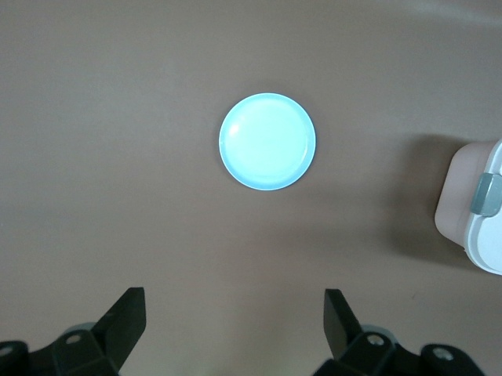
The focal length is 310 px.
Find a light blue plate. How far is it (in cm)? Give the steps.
Location: (267, 141)
Opposite edges: (232, 107), (301, 176)
Apparent size = sqrt((301 - 232)^2 + (176 - 107)^2) = 98 px
True size ≈ 18.7 cm
Distance = focal length * true size / apparent size = 310 * 18.7 / 98 = 59.2 cm
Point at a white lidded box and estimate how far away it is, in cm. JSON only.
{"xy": [478, 208], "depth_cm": 46.3}
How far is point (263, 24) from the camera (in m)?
0.57
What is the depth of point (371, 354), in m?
0.10
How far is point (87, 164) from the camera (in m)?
0.61
